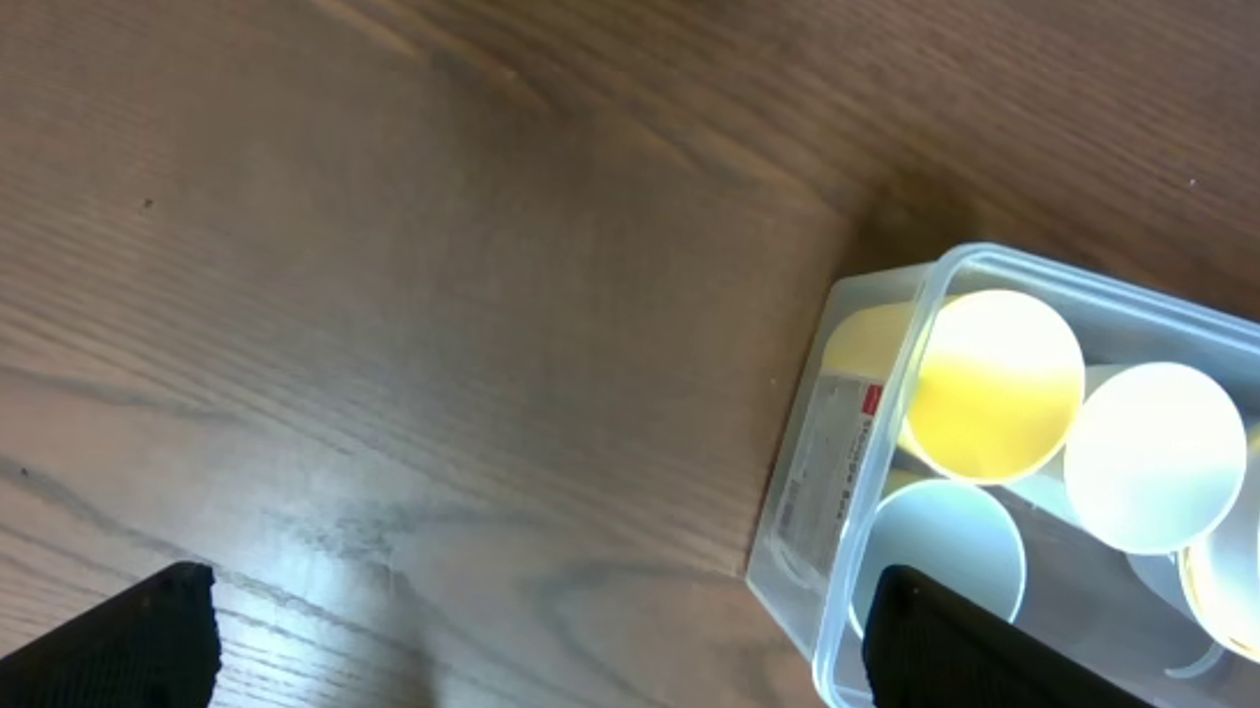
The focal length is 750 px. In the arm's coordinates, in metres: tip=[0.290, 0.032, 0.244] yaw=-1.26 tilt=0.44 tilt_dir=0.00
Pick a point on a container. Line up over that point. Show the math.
Container: pixel (1092, 612)
Spot straight below the gripper: (451, 389)
Error right in the picture ≈ 0.347 m
Error up in the picture ≈ -0.124 m
Picture right, in the arm's axes = (cos(yaw), sin(yaw)) = (cos(-1.26), sin(-1.26)) = (0.306, -0.952)
Picture up, in the arm's axes = (-sin(yaw), cos(yaw)) = (0.952, 0.306)
Move = error right · picture right + error up · picture up = 0.347 · (0.306, -0.952) + (-0.124) · (0.952, 0.306) = (-0.012, -0.368) m
Goal = tip + move = (0.290, 0.032) + (-0.012, -0.368) = (0.278, -0.336) m
Distance to move = √((-0.012)² + (-0.368)²) = 0.368 m
Lined up to begin with (within 0.02 m)? 0.368 ≥ 0.02, so no
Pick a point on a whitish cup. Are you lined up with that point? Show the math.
Whitish cup: pixel (1155, 450)
Spot straight below the gripper: (451, 389)
Error right in the picture ≈ 0.277 m
Error up in the picture ≈ -0.017 m
Picture right, in the arm's axes = (cos(yaw), sin(yaw)) = (cos(-1.26), sin(-1.26)) = (0.306, -0.952)
Picture up, in the arm's axes = (-sin(yaw), cos(yaw)) = (0.952, 0.306)
Move = error right · picture right + error up · picture up = 0.277 · (0.306, -0.952) + (-0.017) · (0.952, 0.306) = (0.069, -0.269) m
Goal = tip + move = (0.290, 0.032) + (0.069, -0.269) = (0.359, -0.237) m
Distance to move = √(0.069² + (-0.269)²) = 0.278 m
Lined up (within 0.02 m)? 0.278 ≥ 0.02, so no
